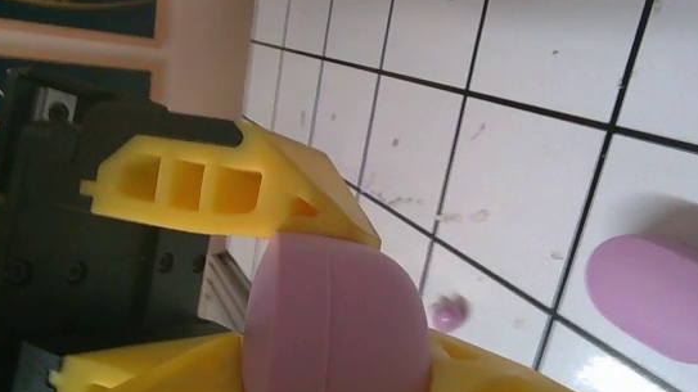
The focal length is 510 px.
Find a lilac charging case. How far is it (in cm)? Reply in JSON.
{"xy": [663, 291], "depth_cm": 19.7}
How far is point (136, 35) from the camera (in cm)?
67.6
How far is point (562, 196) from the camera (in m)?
0.26
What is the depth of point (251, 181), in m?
0.11
